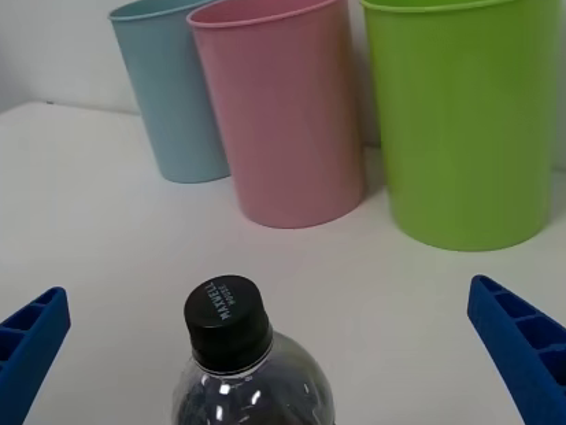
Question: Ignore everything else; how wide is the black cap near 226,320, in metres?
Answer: approx. 0.030 m

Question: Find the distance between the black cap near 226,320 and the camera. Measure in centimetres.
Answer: approx. 19.3 cm

